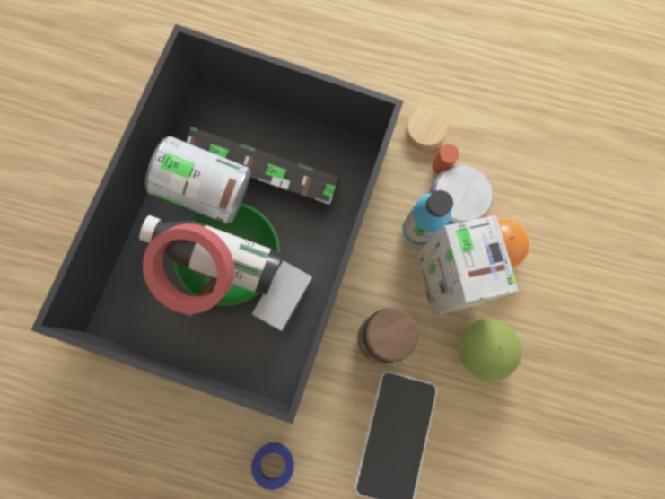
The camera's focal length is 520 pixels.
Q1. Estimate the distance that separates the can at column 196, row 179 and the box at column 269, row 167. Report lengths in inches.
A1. 4.4 inches

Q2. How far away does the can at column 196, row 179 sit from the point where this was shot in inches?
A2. 24.1 inches

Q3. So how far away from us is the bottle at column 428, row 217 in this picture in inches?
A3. 24.8 inches

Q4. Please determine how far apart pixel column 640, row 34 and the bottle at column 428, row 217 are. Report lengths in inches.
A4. 19.9 inches

